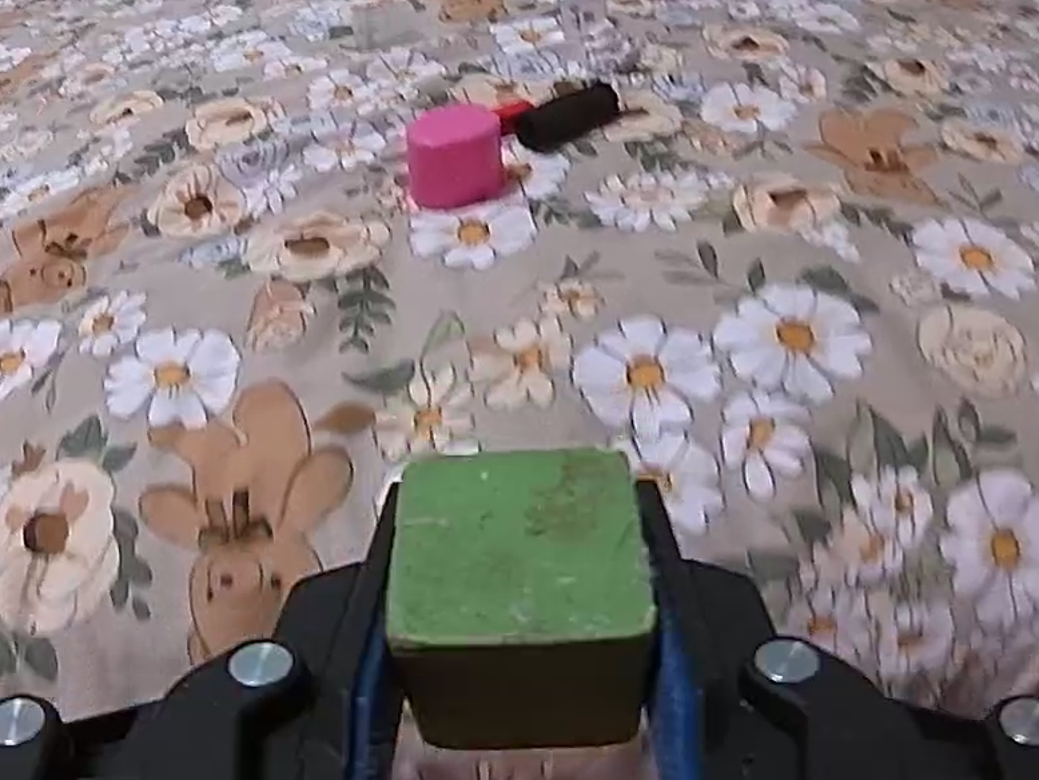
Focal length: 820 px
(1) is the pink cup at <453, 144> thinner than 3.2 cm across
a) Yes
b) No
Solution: b)
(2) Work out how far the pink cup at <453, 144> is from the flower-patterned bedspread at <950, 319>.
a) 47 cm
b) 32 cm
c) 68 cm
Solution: b)
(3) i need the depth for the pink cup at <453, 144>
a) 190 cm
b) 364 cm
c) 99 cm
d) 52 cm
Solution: d)
